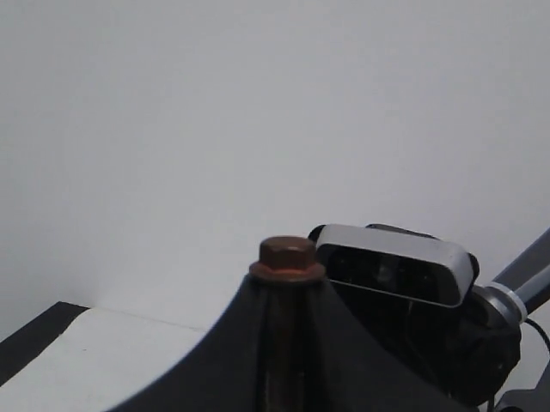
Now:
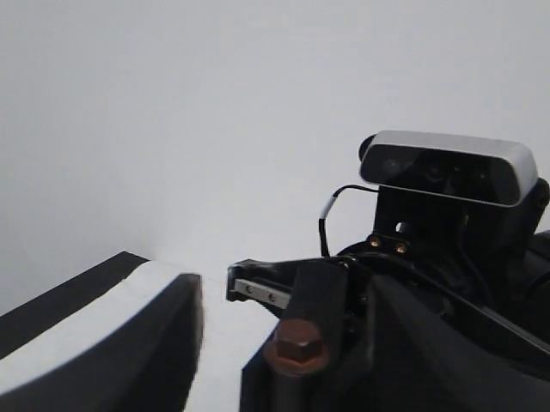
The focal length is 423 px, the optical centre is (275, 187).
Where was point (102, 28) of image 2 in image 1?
[14, 74]
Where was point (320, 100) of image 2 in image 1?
[249, 135]
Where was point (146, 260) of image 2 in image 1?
[85, 308]
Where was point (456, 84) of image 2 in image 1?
[374, 114]
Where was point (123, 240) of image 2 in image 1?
[57, 291]
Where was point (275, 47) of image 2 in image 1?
[199, 86]
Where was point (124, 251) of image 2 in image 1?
[59, 301]
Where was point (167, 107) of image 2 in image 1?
[92, 151]
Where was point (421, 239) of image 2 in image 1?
moved
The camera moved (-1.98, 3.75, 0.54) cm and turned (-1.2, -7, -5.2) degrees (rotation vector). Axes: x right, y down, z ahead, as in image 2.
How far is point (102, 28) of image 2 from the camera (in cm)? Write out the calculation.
Same point in image 1: (14, 74)
Lens distortion: small
With the camera's turn undone = (14, 74) rotated by (1.2, 7, 5.2) degrees = (90, 52)
Parallax in y = 52 - 28 = 24 px
Pixels from centre = 52 - 187 = -135 px
Depth = (focal length * move down - pixels from centre * move ahead) / parallax = (423 * 3.75 - (-135) * 0.54) / 24 = (1586.25 - (-72.9)) / 24 = 1659.15 / 24 = 69.1 cm
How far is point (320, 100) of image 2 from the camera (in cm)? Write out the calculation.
Same point in image 1: (249, 135)
Lens distortion: small
With the camera's turn undone = (249, 135) rotated by (1.2, 7, 5.2) degrees = (306, 126)
Parallax in y = 126 - 100 = 26 px
Pixels from centre = 126 - 187 = -61 px
Depth = (focal length * move down - pixels from centre * move ahead) / parallax = (423 * 3.75 - (-61) * 0.54) / 26 = (1586.25 - (-32.94)) / 26 = 1619.19 / 26 = 62.3 cm
